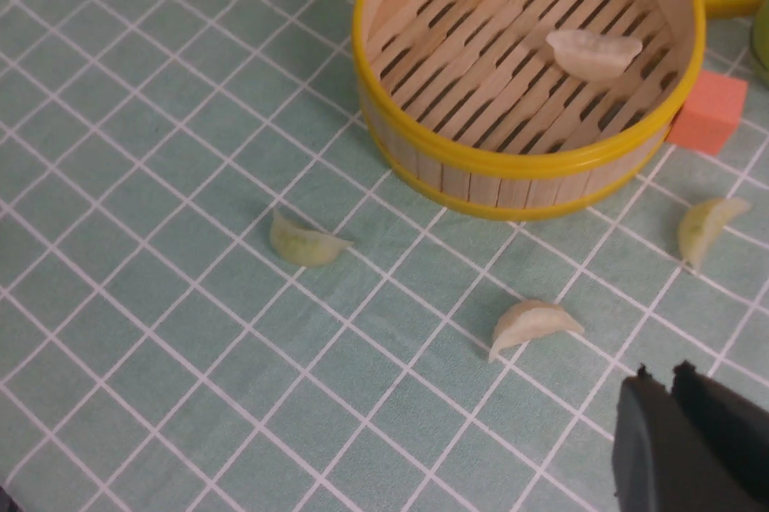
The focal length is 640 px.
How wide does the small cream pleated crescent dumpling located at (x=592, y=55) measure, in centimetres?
3.0 centimetres.
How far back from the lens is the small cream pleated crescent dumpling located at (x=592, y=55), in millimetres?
424 millimetres.
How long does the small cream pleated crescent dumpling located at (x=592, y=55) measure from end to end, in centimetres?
5.0 centimetres.
